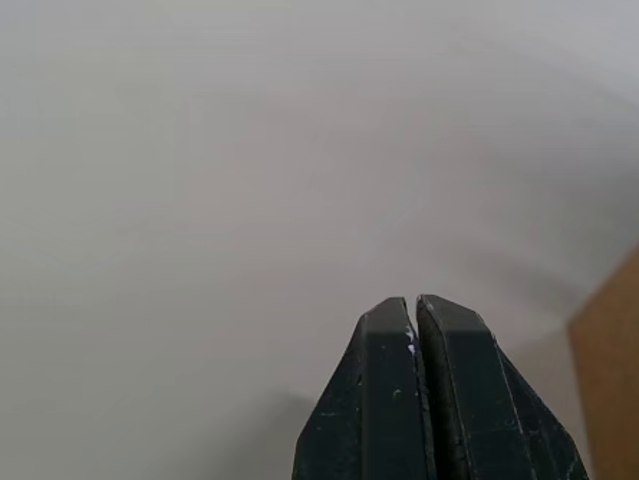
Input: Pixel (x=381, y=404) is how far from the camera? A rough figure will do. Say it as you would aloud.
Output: Six centimetres
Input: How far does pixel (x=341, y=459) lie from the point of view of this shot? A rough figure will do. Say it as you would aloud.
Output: Six centimetres
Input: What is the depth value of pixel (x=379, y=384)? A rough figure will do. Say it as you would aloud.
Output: Seven centimetres
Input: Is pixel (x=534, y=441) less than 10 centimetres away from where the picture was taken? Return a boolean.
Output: True
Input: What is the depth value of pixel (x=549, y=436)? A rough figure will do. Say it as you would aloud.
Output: Six centimetres
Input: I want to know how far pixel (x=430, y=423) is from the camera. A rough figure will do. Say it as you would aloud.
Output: Six centimetres
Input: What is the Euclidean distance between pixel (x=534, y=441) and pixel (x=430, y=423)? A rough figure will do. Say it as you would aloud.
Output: One centimetre
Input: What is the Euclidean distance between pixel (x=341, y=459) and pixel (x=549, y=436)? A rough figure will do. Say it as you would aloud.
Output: Two centimetres
